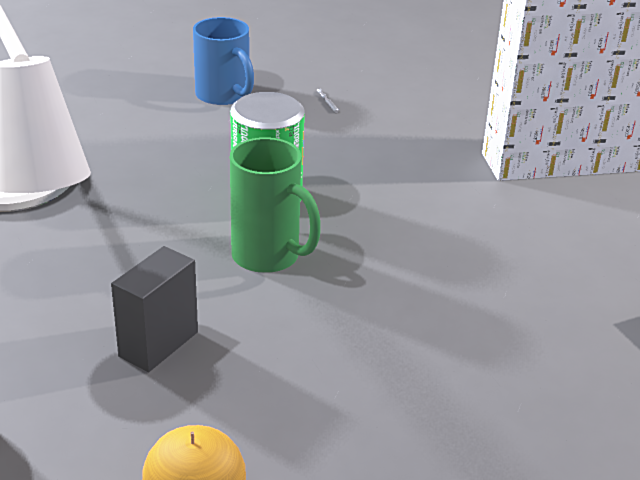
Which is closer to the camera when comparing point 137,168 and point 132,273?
point 132,273

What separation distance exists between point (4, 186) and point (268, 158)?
302 mm

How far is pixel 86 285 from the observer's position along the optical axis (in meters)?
0.990

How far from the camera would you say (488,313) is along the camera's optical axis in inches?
38.45

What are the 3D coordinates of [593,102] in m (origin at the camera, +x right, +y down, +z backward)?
(0.292, -0.147, -1.129)

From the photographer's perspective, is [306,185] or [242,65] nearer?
[306,185]

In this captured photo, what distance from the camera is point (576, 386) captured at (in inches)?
35.43

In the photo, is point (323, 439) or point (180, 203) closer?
point (323, 439)

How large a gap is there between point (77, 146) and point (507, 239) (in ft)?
1.547

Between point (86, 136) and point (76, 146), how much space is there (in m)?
0.433

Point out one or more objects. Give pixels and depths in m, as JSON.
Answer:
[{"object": "box", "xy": [155, 308], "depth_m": 0.869}]

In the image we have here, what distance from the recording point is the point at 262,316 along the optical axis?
3.156ft

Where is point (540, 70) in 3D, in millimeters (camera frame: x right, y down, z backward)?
(228, -176, -1095)

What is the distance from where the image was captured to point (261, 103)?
1.064m

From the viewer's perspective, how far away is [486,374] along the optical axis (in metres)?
0.908

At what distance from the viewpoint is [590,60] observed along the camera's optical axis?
1.098m

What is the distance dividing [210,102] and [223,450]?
63.7 centimetres

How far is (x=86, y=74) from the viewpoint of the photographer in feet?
4.410
